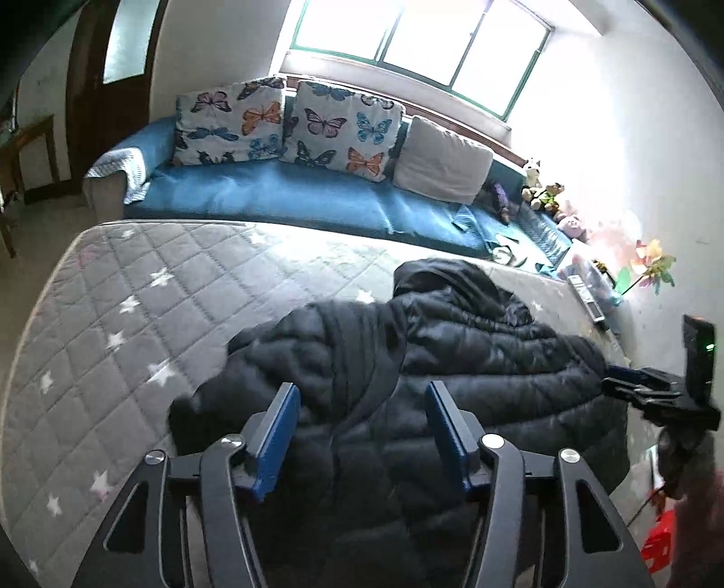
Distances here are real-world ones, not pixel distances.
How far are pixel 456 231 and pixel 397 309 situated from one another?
5.496 ft

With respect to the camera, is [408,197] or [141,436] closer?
[141,436]

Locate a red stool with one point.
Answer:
[661, 543]

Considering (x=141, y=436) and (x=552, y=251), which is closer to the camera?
(x=141, y=436)

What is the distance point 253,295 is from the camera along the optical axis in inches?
13.51

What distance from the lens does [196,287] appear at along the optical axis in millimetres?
321

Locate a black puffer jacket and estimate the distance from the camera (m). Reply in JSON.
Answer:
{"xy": [407, 362], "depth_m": 0.232}

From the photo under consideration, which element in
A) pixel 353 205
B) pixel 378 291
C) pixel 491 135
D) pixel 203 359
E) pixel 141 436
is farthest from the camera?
pixel 491 135

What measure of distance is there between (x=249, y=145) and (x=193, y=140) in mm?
415

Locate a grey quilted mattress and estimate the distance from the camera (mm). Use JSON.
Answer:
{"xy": [136, 317], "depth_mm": 264}

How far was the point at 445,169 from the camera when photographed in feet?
6.658

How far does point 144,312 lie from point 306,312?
233 millimetres

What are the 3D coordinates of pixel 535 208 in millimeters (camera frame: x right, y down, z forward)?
(1772, -1056, 2286)

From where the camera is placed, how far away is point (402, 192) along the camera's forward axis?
193.1 centimetres

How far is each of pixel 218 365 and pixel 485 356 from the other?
284 millimetres

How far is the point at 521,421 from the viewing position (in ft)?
0.702

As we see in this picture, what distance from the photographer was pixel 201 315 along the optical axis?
0.300 m

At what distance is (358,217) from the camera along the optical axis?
1.490m

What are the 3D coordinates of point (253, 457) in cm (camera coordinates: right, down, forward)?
(-3.2, 4.3, 6.8)

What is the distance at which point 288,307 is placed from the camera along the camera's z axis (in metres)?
0.347
